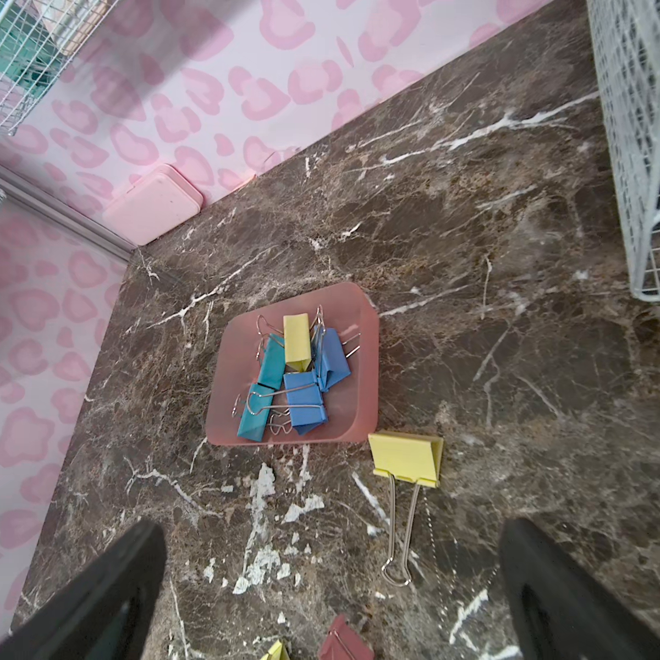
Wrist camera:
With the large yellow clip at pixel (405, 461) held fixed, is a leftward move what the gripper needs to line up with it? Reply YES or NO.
NO

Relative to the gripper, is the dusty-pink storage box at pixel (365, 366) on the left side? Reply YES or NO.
NO

